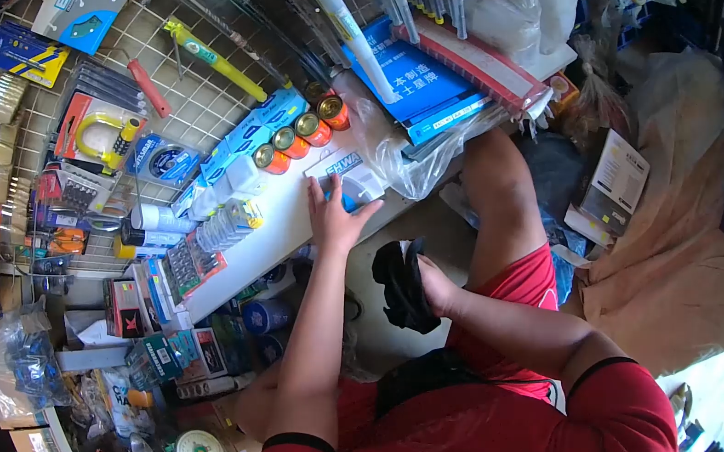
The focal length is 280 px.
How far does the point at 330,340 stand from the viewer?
417 mm

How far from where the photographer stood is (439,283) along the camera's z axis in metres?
0.419

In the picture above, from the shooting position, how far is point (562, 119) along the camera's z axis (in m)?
0.499

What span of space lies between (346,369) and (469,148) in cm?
72.7

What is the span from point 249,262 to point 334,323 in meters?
0.344

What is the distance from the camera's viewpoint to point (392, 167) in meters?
0.499

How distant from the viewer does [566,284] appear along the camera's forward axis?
488 millimetres

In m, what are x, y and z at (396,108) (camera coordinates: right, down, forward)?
(0.062, -0.210, 0.476)

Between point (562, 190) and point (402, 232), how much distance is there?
19.82 inches

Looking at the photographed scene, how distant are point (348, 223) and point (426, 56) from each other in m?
0.365

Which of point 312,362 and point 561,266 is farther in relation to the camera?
point 561,266

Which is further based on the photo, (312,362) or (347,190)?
(347,190)

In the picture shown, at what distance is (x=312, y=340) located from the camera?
1.326 feet

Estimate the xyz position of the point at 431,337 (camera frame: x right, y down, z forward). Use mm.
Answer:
(211, 337, 793)

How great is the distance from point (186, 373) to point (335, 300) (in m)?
0.596

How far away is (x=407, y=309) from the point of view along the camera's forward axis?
45.7cm

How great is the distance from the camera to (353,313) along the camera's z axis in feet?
2.815

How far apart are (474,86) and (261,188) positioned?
1.609ft

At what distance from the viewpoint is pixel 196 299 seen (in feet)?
2.273

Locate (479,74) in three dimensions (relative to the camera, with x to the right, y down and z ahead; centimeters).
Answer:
(21.1, -26.8, 41.9)
